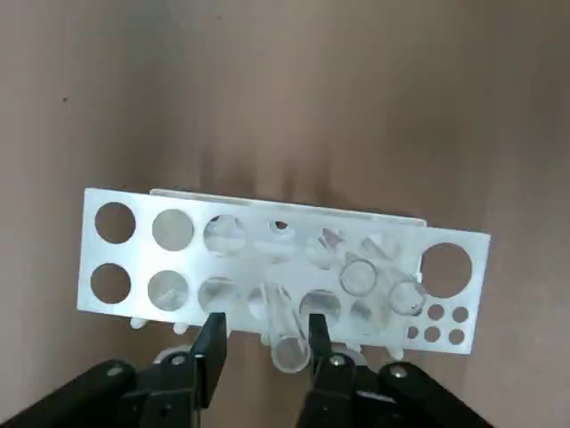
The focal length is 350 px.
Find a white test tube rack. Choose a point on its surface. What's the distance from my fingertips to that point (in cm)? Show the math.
Where the fingertips would meet: at (268, 331), depth ≈ 15.6 cm
White test tube rack: at (285, 268), depth ≈ 18.6 cm
Forward = object depth - fingertip depth = 18.6 - 15.6 = 3.0 cm
Right of the fingertips ≈ 0.8 cm
Down from the fingertips ≈ -2.4 cm
Straight-line distance = sqrt(forward^2 + right^2 + down^2) = sqrt(3.0^2 + 0.8^2 + (-2.4)^2) = 3.9 cm
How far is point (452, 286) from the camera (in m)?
0.29
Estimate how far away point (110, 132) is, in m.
0.28
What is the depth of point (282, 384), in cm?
29.4
